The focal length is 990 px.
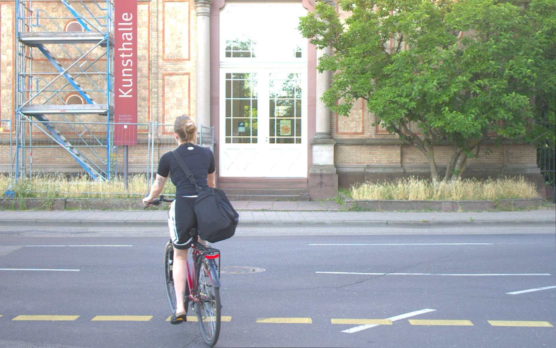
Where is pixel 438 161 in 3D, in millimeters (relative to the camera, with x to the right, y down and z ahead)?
(4419, -252, 26962)

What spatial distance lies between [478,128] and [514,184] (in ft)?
8.44

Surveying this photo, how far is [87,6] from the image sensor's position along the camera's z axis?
29640 mm

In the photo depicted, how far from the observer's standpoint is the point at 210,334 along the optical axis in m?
7.54

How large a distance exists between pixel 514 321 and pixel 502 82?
1653cm

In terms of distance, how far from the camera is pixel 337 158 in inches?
1144

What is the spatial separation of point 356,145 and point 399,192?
159 inches

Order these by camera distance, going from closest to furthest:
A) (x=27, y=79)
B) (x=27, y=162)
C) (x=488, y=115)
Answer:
(x=488, y=115)
(x=27, y=79)
(x=27, y=162)

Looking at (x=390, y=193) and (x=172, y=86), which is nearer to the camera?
(x=390, y=193)

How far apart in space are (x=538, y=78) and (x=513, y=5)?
17.8 ft

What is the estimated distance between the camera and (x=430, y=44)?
24.6m

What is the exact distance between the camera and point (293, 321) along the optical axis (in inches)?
350

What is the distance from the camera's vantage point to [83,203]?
25.3 metres

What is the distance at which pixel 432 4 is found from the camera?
80.7 feet

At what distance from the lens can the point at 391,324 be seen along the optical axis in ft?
28.8

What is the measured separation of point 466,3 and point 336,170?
249 inches

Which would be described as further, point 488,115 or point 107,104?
point 107,104

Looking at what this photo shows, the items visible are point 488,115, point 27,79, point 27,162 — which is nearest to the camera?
point 488,115

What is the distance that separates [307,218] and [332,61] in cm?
505

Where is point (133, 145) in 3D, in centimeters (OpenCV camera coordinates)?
(-377, -67, 2623)

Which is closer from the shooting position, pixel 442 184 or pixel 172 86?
pixel 442 184

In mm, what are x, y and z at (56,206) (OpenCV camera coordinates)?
(-5593, 902, 25217)

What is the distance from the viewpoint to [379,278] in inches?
471
